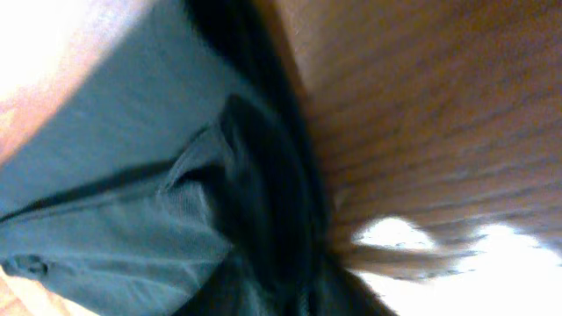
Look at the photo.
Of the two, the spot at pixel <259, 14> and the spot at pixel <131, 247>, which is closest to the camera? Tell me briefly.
the spot at pixel <259, 14>

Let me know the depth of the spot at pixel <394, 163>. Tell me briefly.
Somewhere near 2.7in.

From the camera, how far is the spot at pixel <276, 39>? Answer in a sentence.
I'd estimate 2.8in.

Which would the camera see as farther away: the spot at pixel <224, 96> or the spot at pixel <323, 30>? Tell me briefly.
the spot at pixel <224, 96>

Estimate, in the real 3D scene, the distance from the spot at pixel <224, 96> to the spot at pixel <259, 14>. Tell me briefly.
About 1.0in, straight-line.

